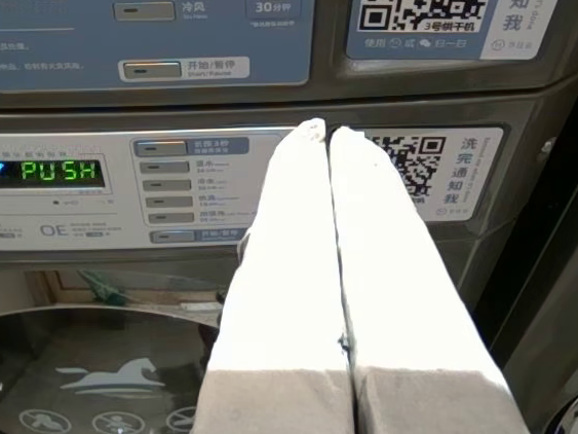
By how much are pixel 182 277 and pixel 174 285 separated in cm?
1.4

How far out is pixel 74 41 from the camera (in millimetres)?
311

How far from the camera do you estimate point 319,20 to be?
0.317m

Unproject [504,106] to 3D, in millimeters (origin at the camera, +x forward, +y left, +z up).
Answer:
(380, -120, 62)

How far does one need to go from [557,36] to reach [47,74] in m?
0.256

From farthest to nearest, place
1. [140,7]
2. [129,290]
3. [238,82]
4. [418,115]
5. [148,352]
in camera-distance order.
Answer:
1. [148,352]
2. [129,290]
3. [418,115]
4. [238,82]
5. [140,7]

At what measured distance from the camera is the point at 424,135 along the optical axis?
391mm

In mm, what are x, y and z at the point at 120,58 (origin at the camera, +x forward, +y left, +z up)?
(319, 80, 76)

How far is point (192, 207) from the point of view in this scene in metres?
0.411

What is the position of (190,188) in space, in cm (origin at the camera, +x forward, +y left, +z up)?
(39.7, 5.8, 1.7)

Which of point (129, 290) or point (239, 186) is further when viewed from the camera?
point (129, 290)

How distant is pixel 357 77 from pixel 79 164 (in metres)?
0.160

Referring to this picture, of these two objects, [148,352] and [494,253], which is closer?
[494,253]

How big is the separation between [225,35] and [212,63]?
1.8cm

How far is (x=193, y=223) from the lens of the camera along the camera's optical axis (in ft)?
1.390

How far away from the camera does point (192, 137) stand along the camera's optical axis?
36.5 centimetres

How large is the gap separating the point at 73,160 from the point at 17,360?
316mm

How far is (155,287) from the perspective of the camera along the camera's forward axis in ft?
1.589

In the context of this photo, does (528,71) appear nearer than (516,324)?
Yes

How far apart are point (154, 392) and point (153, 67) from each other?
408 mm

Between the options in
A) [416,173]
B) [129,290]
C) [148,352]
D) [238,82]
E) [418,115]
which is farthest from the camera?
[148,352]

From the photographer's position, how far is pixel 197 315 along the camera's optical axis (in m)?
0.530

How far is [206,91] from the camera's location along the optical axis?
34.0 cm
